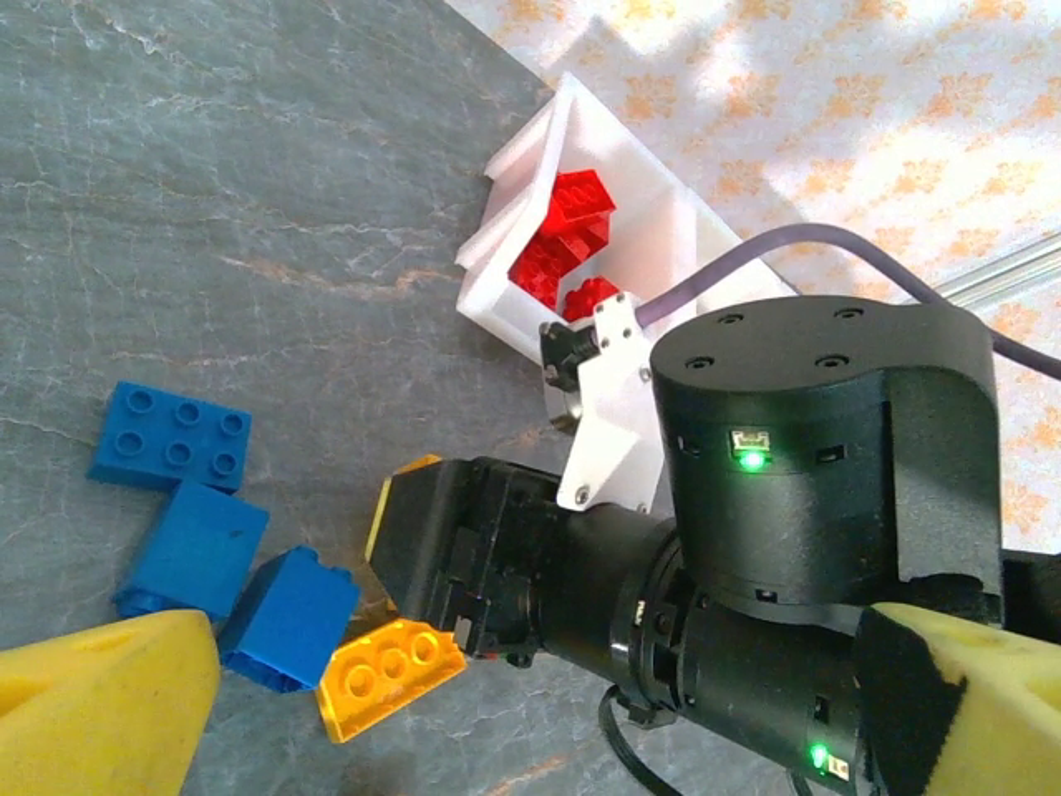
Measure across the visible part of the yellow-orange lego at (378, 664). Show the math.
True size ~ 3.3 cm
Edge pixels: (362, 637), (403, 706)
Size in the image = sqrt((403 - 362)**2 + (706 - 637)**2) = 80 px
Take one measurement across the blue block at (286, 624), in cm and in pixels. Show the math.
True size ~ 4.8 cm
Edge pixels: (256, 682), (319, 564)
Size in the image = sqrt((319 - 256)**2 + (682 - 564)**2) = 134 px
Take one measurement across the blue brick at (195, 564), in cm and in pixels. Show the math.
True size ~ 3.3 cm
Edge pixels: (147, 542), (242, 585)
Size in the image = sqrt((242 - 147)**2 + (585 - 542)**2) = 104 px
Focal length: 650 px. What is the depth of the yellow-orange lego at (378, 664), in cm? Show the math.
Distance from the camera = focal length * true size / size in the image = 650 * 3.3 / 80 = 26.8 cm
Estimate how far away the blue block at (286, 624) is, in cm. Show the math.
Distance from the camera = focal length * true size / size in the image = 650 * 4.8 / 134 = 23.3 cm
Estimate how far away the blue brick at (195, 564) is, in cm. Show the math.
Distance from the camera = focal length * true size / size in the image = 650 * 3.3 / 104 = 20.6 cm
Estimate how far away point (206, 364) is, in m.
0.273
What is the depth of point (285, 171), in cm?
33.8
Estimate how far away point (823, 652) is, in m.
0.155
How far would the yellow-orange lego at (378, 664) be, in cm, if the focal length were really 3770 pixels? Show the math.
Distance from the camera = focal length * true size / size in the image = 3770 * 3.3 / 80 = 155.5 cm
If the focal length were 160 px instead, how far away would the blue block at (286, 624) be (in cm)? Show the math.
Distance from the camera = focal length * true size / size in the image = 160 * 4.8 / 134 = 5.7 cm
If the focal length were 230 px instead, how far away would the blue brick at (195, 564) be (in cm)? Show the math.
Distance from the camera = focal length * true size / size in the image = 230 * 3.3 / 104 = 7.3 cm
